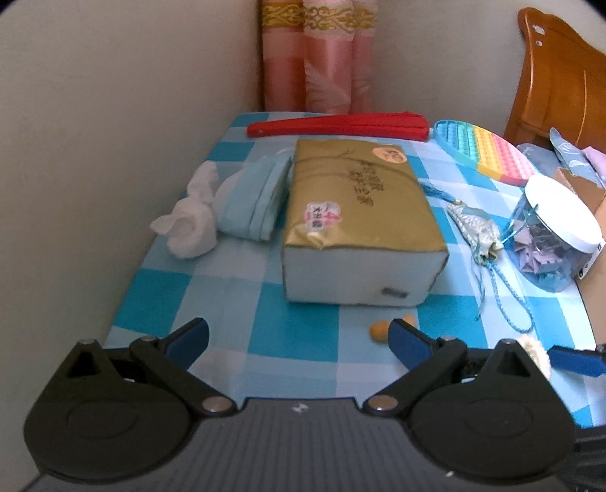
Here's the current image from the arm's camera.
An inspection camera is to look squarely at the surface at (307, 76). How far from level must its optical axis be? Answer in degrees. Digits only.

1

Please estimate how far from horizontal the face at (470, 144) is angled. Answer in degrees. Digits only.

1

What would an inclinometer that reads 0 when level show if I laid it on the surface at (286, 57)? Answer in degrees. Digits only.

90

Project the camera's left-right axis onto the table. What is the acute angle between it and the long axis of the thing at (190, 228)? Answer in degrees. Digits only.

84

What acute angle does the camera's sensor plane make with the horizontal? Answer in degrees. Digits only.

44

